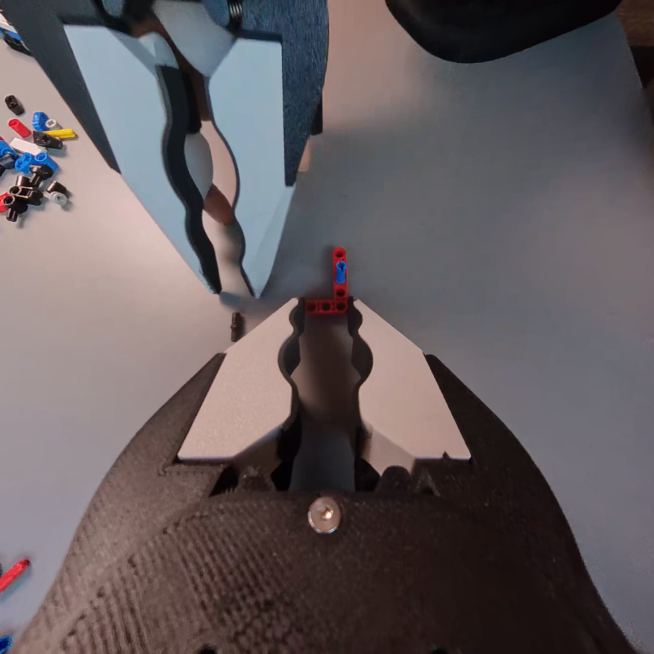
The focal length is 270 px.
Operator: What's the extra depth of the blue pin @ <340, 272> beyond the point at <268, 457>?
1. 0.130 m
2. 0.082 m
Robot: 2
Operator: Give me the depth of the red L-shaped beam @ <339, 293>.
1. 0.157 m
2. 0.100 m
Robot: 1
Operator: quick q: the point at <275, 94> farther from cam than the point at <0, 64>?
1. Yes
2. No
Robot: 2
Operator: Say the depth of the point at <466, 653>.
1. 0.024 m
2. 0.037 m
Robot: 2
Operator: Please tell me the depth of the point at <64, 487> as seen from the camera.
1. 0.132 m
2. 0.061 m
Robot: 1
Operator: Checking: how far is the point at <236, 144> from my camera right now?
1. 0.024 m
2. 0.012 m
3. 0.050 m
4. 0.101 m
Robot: 4
